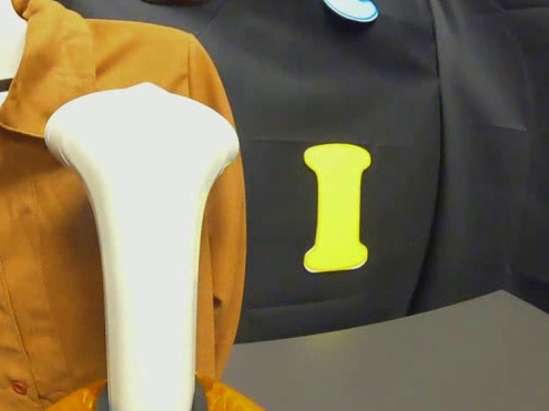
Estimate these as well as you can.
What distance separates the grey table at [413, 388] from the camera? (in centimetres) 31.1
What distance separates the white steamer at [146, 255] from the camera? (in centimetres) 10.7
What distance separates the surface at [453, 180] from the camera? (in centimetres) 87.7
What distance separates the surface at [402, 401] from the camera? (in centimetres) 29.1
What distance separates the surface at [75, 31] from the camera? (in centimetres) 21.4
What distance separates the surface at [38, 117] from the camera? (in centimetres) 19.5
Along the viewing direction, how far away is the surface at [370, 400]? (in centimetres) 29.7
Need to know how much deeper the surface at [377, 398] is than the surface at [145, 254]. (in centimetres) 19.3
